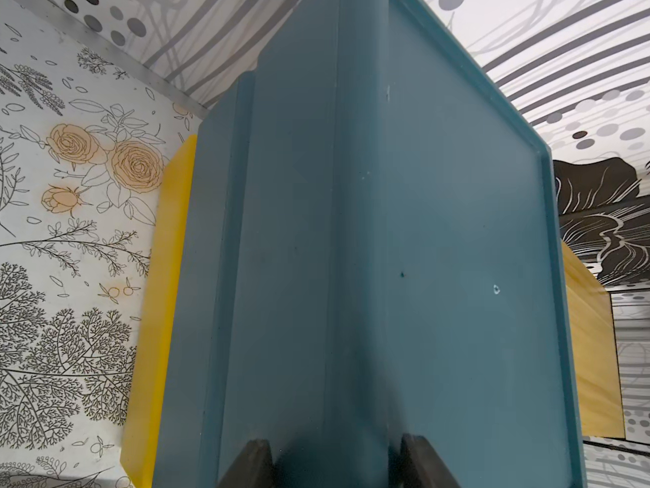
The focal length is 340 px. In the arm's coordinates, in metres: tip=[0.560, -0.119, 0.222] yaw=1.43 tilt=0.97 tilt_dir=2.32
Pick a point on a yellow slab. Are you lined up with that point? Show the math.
Yellow slab: pixel (140, 437)
Where the gripper would land if lowered straight down: (330, 450)
Gap right in the picture ~ -0.008 m
Gap up in the picture ~ -0.023 m (measured in the arm's xy plane; from this camera angle, the point appears above the landing spot)
Picture right, in the arm's axes = (cos(yaw), sin(yaw)) = (cos(1.43), sin(1.43)) = (0.140, 0.990)
Picture up, in the arm's axes = (-sin(yaw), cos(yaw)) = (-0.990, 0.140)
Move = gap right * picture right + gap up * picture up = -0.008 * (0.140, 0.990) + (-0.023) * (-0.990, 0.140) = (0.022, -0.011) m
New position = tip + move = (0.560, -0.119) + (0.022, -0.011) = (0.582, -0.130) m
Distance to move = sqrt(0.022**2 + (-0.011)**2) = 0.025 m
Lined up (within 0.02 m)? 0.025 >= 0.02, so no
